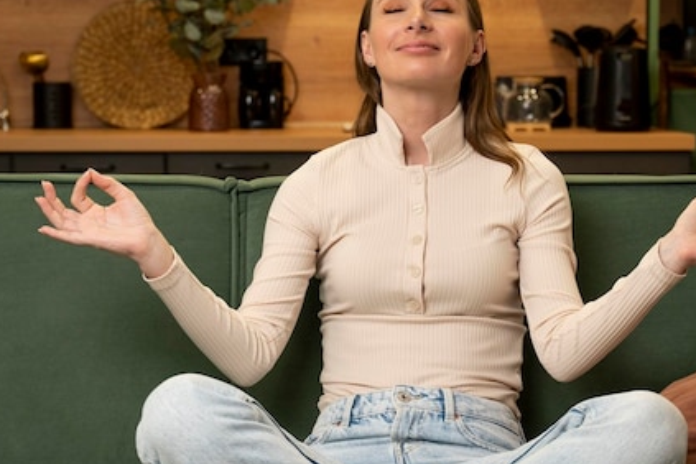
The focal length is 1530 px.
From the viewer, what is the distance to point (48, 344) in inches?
89.3

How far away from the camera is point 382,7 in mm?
2416

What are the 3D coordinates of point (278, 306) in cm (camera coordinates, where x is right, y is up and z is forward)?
(-10, -11, 221)

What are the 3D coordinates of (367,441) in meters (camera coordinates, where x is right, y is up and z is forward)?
(0.03, -0.28, 2.06)

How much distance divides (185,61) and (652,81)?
5.19ft

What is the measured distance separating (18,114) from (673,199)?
3326 mm

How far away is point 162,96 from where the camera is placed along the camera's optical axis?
506cm

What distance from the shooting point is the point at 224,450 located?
1.84m

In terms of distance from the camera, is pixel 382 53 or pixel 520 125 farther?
pixel 520 125

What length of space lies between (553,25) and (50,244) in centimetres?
320

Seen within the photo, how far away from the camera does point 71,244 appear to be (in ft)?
7.20

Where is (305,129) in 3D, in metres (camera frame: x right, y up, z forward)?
(-0.14, 0.34, 5.09)

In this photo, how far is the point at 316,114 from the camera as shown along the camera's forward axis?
17.1 ft

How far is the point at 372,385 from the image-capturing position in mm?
2167

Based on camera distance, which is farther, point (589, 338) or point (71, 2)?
point (71, 2)

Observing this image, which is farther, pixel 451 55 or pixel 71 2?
pixel 71 2

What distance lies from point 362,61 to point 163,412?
2.82 feet

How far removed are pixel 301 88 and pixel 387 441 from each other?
3.25 metres

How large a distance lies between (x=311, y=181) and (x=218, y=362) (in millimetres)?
331

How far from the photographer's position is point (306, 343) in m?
2.30

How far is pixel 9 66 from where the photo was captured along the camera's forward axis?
517 cm
